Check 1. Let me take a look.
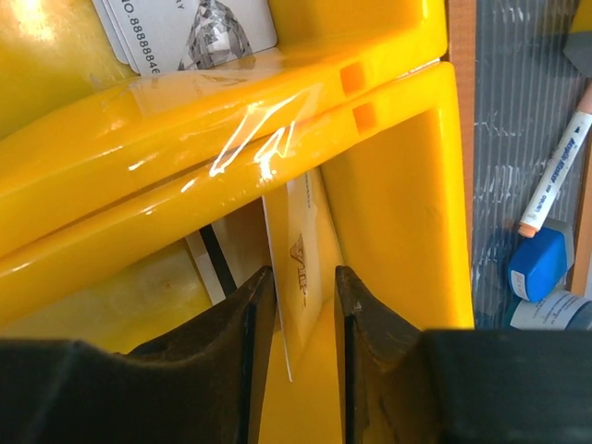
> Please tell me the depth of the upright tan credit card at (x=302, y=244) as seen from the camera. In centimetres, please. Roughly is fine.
15 cm
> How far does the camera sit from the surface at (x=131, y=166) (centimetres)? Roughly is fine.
8 cm
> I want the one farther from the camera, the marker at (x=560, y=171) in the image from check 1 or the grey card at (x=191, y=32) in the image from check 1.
the marker
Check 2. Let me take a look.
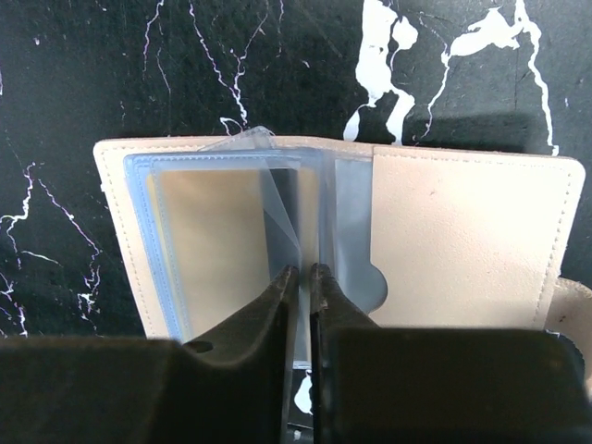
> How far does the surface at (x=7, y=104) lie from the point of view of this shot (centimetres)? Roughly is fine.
15 cm
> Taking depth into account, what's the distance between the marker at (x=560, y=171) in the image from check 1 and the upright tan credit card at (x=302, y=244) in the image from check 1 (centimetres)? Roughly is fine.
21 cm
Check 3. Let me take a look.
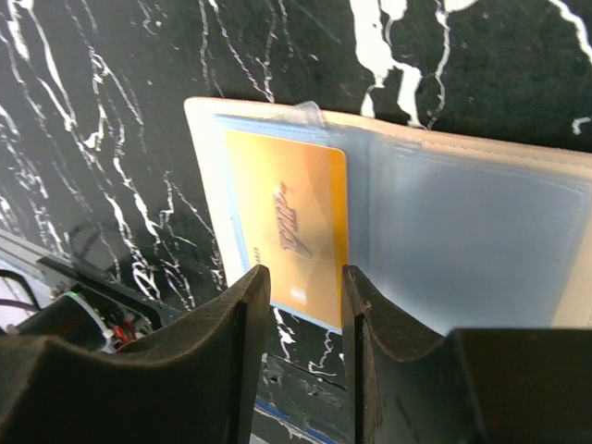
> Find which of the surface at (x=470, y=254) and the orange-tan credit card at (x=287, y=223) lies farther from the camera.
the orange-tan credit card at (x=287, y=223)
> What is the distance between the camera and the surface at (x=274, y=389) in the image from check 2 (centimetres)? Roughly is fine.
8 cm
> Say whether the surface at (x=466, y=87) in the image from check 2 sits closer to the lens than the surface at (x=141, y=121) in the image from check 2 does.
yes
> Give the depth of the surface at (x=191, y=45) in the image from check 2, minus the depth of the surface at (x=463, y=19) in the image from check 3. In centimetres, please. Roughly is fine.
3 cm
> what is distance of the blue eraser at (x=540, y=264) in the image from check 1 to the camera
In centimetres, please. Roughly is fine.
26 cm
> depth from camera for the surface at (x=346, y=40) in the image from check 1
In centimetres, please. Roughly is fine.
11 cm
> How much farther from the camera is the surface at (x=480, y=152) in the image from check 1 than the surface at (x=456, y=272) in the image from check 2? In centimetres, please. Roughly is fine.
10 cm
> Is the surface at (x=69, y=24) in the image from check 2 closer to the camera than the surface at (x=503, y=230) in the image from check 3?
no
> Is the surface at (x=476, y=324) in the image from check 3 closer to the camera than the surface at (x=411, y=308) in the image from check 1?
yes
